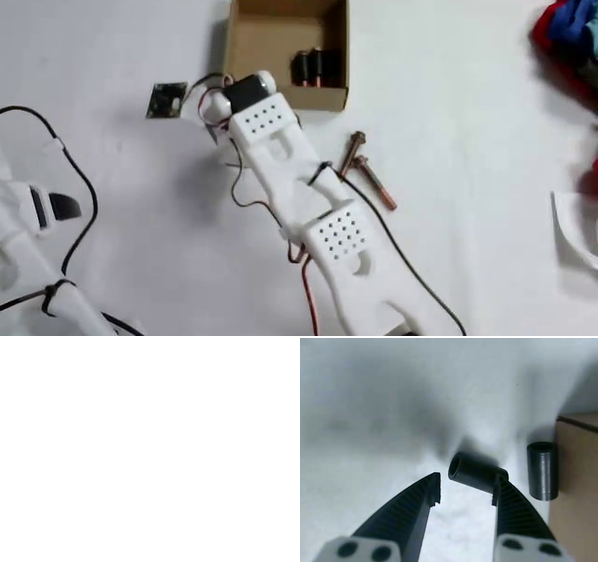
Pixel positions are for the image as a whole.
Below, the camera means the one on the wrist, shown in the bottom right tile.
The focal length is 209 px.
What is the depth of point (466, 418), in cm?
13.6
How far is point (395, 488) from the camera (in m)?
0.150
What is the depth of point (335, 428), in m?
0.130
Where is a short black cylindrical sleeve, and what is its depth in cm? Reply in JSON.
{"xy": [476, 472], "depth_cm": 14.1}
